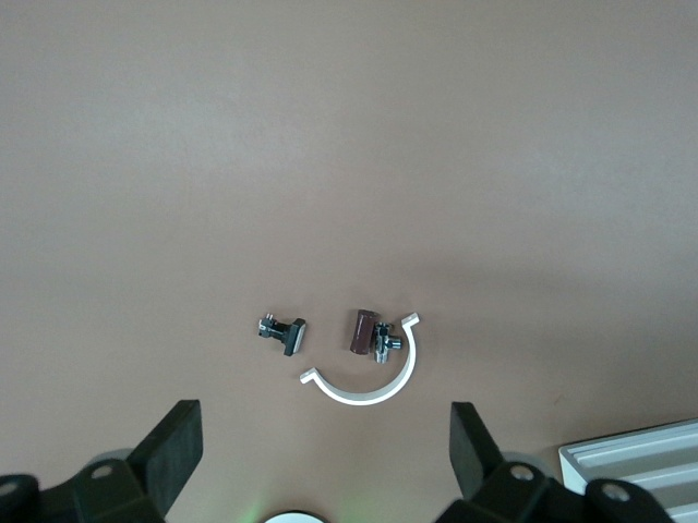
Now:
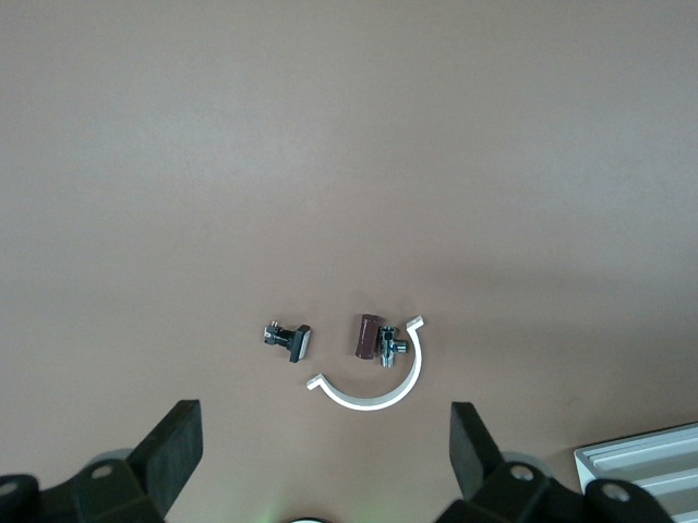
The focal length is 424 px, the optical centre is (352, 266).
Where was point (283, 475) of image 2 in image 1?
[272, 469]
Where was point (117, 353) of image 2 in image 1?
[105, 342]
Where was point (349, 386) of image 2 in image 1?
[342, 380]
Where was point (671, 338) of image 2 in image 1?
[656, 341]
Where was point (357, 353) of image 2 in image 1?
[351, 348]
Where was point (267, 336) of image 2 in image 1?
[262, 328]
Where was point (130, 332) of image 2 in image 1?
[119, 321]
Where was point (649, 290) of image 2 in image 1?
[637, 294]
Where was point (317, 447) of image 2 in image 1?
[308, 441]
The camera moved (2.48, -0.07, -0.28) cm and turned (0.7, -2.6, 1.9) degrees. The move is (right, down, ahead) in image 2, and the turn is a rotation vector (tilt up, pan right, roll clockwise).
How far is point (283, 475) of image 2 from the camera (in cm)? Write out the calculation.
Match in image 1: (272, 469)
Lens distortion: small
With the camera's turn undone = (272, 469) rotated by (-0.7, 2.6, -1.9) degrees = (298, 476)
Parallax in x = 298 - 283 = 15 px
Pixels from centre = 298 - 352 = -54 px
Depth = (focal length × move right - pixels from centre × move ahead) / parallax = (424 × 2.48 - (-54) × (-0.28)) / 15 = (1051.52 - 15.12) / 15 = 1036.4 / 15 = 69.1 cm
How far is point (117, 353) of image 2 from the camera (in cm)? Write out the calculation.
Match in image 1: (105, 342)
Lens distortion: small
With the camera's turn undone = (105, 342) rotated by (-0.7, 2.6, -1.9) degrees = (132, 353)
Parallax in x = 132 - 117 = 15 px
Pixels from centre = 132 - 352 = -220 px
Depth = (focal length × move right - pixels from centre × move ahead) / parallax = (424 × 2.48 - (-220) × (-0.28)) / 15 = (1051.52 - 61.6) / 15 = 989.92 / 15 = 66.0 cm
